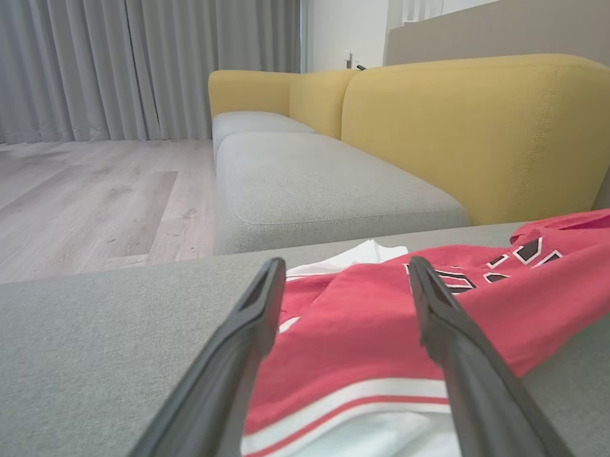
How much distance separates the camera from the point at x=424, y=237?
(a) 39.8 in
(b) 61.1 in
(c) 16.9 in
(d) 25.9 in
c

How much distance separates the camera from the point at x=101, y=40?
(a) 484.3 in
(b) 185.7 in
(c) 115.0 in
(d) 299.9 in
c

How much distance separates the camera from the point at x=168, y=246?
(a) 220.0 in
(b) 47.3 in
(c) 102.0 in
b

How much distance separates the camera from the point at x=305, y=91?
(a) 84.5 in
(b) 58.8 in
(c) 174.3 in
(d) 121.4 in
a

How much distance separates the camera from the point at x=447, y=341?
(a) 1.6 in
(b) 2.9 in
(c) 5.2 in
b

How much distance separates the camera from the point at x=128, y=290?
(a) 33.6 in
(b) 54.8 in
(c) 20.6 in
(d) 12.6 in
d

